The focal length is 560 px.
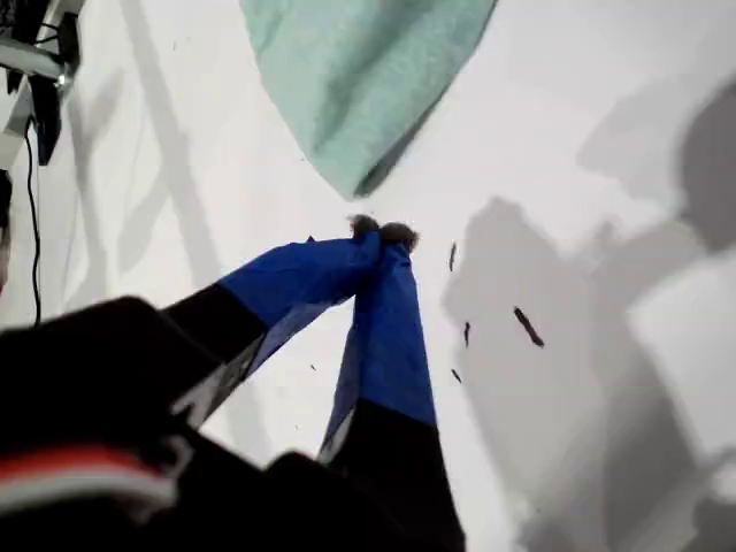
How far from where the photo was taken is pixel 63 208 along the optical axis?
0.558 m

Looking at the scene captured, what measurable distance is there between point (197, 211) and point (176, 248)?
0.035 metres

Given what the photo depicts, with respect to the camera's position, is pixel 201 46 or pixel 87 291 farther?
pixel 87 291

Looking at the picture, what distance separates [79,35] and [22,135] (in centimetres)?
23.1

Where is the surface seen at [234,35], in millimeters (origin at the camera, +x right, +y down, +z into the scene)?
(-77, -143, 335)

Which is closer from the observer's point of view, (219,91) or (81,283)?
(219,91)

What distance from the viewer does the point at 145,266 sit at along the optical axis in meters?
0.416

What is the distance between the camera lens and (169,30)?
387 mm

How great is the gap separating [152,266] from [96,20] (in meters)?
0.237

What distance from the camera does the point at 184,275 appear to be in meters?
0.369

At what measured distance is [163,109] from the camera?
0.397 m

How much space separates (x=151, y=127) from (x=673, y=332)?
0.370 m

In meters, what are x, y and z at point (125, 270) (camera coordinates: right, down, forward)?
(-0.185, -0.005, 0.440)

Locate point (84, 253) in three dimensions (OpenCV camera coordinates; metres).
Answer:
(-0.251, -0.021, 0.510)

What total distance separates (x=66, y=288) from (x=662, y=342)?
53.5 cm

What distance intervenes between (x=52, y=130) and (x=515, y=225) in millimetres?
568

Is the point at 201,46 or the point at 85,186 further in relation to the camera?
the point at 85,186

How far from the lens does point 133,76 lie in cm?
42.7

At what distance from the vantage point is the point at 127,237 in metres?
0.443

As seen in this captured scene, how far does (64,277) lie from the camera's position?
550 mm

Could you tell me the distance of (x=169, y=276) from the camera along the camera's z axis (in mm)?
386
